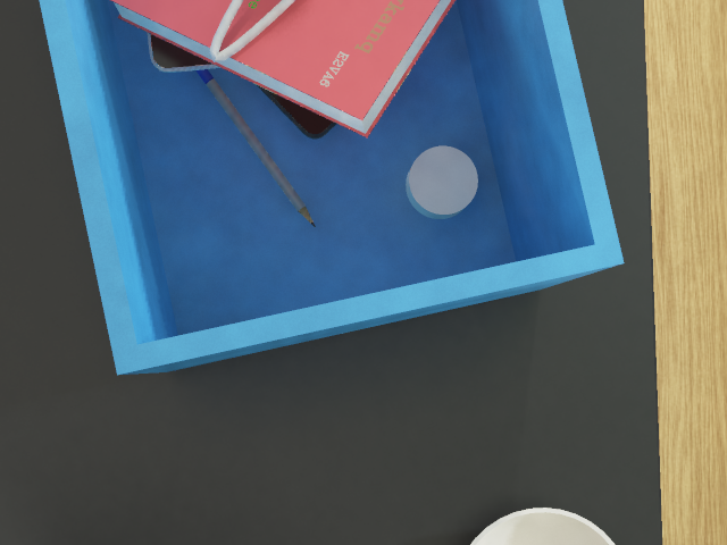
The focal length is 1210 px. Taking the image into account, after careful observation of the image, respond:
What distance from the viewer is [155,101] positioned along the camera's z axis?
2.710 feet

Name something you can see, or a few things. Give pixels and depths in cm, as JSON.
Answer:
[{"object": "pen", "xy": [255, 143], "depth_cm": 82.0}, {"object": "cylinder", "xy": [441, 182], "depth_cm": 80.6}]

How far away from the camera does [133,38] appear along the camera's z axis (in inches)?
32.62

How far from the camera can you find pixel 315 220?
0.82m

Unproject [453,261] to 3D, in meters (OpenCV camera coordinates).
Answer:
(0.062, -0.007, 0.828)

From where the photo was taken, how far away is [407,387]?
2.700 feet

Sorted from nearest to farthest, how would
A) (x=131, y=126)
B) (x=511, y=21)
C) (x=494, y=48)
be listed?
1. (x=511, y=21)
2. (x=494, y=48)
3. (x=131, y=126)

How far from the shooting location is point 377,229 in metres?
0.83

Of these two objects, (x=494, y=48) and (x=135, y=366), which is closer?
(x=135, y=366)

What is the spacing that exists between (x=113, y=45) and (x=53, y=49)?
0.20 m

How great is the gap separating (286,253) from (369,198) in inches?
2.69

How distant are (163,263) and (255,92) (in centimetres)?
13.3

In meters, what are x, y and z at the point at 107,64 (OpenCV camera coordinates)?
(-0.156, -0.127, 0.741)

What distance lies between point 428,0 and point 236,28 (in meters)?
0.11

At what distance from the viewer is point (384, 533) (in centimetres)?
81.5

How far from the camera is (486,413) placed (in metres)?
0.82

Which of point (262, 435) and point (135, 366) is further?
point (262, 435)

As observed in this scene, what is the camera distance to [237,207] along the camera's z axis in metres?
0.82
